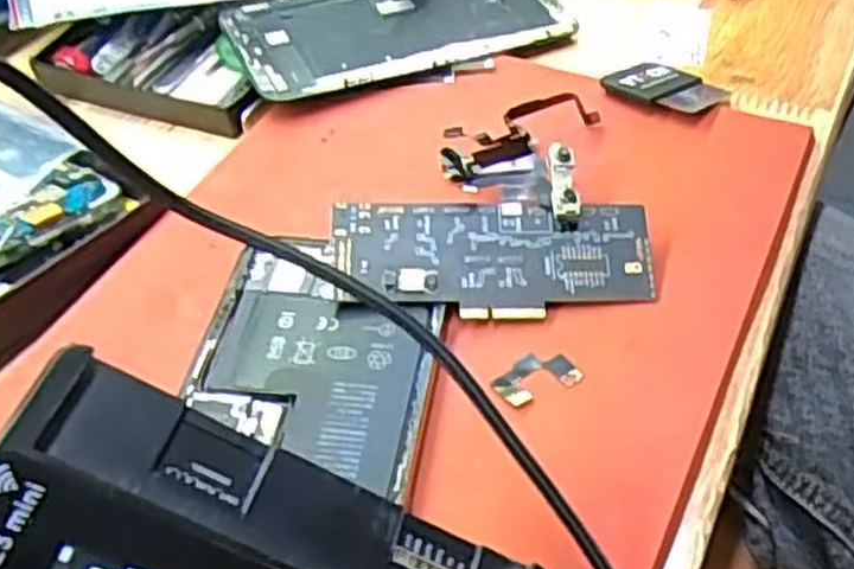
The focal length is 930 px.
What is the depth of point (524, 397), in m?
0.27
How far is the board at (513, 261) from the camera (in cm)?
28.9
